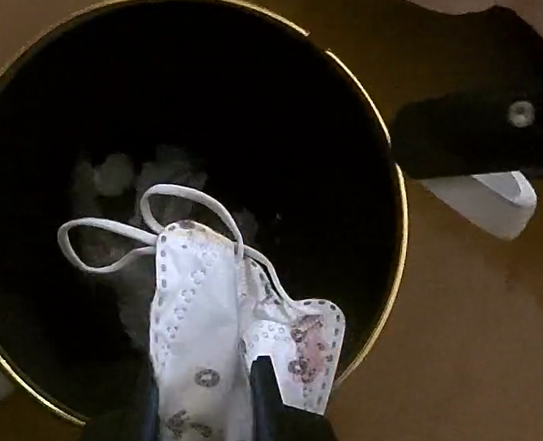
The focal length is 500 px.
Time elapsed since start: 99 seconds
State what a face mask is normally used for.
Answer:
Covering the nose and mouth
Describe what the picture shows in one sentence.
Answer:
A gripper holds a folded white patterned face mask with stains over a dark, round pot-like container with a gold-coloured rim and a black handle, on a brown surface.
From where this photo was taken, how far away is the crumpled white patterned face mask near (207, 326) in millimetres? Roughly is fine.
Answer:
Around 127 millimeters
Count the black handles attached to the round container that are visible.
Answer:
There is one black handle visible.
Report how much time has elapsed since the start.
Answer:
99 seconds
